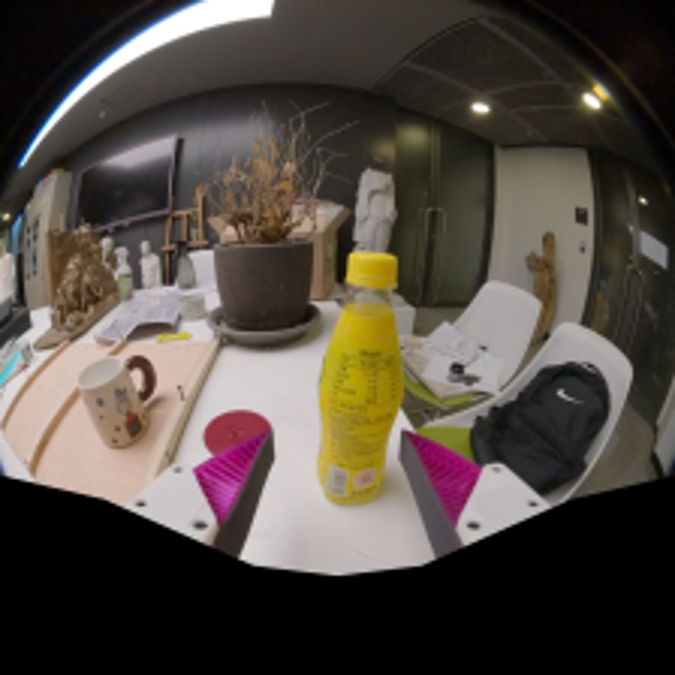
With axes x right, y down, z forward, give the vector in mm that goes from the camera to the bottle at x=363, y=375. (16, 24, 162)
